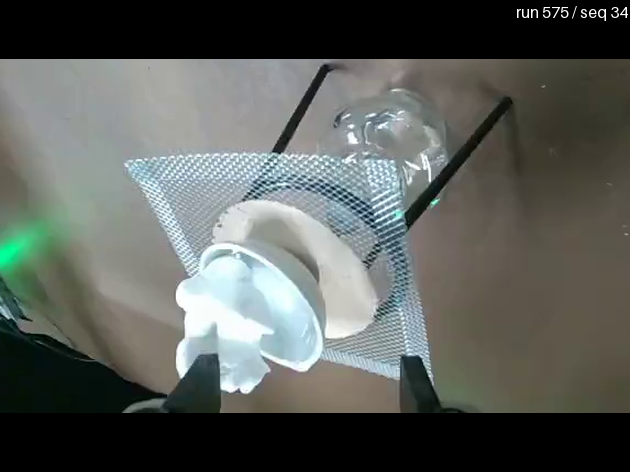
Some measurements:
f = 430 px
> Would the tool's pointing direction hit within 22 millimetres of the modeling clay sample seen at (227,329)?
no
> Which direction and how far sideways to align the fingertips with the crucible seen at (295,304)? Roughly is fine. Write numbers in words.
left: seven millimetres
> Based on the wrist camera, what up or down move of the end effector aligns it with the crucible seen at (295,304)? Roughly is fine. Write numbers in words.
up: twenty-two millimetres
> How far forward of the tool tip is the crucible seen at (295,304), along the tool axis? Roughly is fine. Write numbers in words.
seven millimetres
